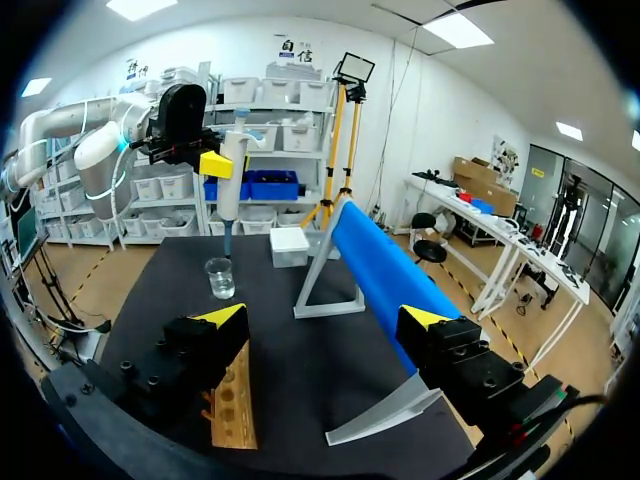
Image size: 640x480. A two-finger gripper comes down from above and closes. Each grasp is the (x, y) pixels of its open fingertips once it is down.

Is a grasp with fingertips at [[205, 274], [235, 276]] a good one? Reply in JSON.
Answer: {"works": true}

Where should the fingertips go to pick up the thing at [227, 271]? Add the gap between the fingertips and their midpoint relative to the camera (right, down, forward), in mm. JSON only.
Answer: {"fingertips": [[203, 279], [237, 272]], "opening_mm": 86, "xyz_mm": [-248, 102, 453]}

